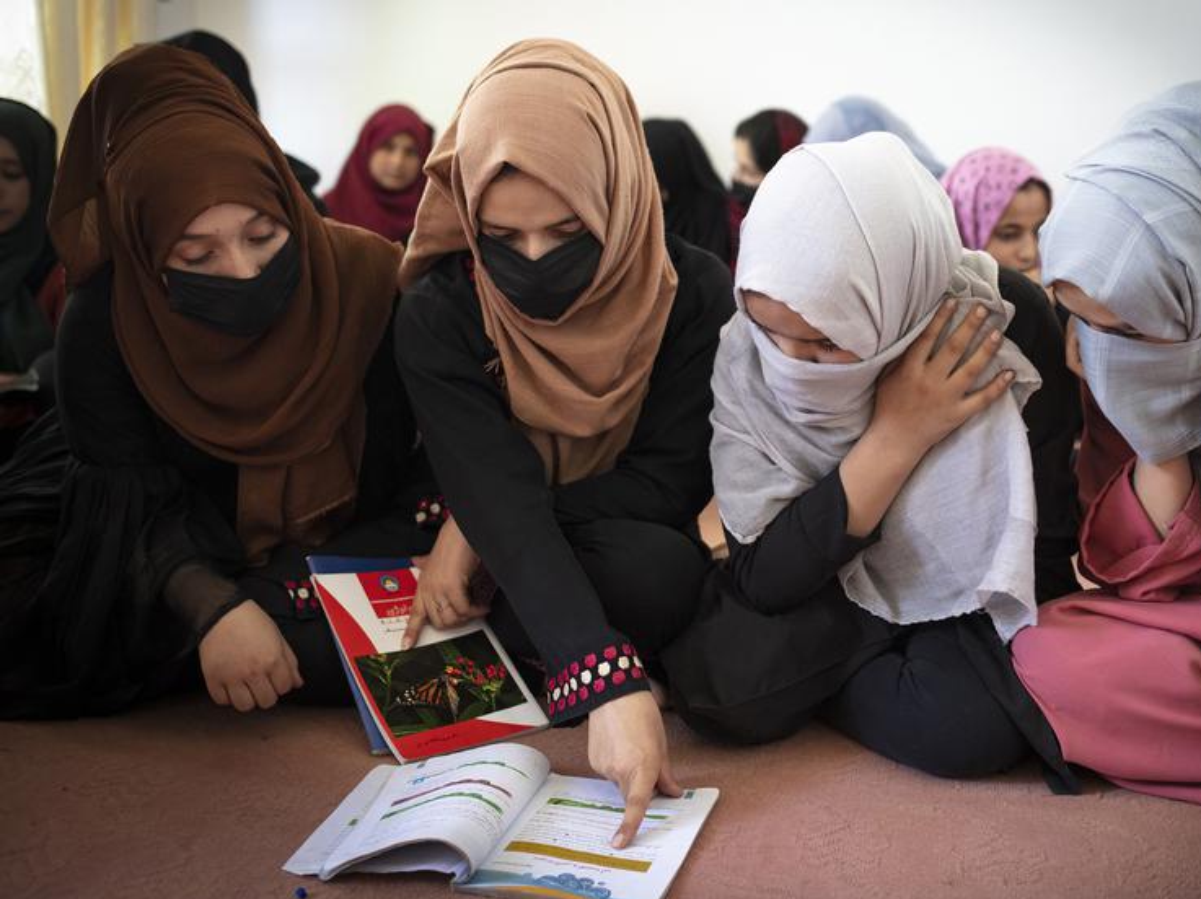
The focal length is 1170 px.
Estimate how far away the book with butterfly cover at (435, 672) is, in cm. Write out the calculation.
Edges: (384, 558), (456, 752)
Physical size ≈ 27.0 cm
Apparent size = √((456 − 384)² + (752 − 558)²) = 207 px
Distance from the camera = focal length × physical size / apparent size = 1170 × 27.0 / 207 = 152.6 cm
